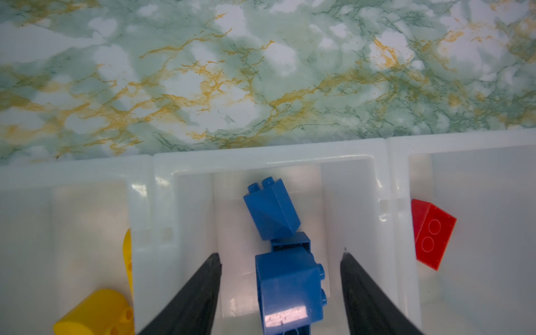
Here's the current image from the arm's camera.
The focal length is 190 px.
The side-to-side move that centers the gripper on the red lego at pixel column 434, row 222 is 14cm to the right.
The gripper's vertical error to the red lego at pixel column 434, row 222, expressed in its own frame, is 4cm down.
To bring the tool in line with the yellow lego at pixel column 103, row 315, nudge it left.
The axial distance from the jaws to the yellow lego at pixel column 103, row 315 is 1cm.
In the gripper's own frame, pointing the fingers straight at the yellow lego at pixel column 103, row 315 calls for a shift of 12cm to the left and 7cm down.
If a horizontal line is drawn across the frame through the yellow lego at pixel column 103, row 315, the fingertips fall above it.
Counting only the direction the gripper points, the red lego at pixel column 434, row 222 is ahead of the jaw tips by 6cm.
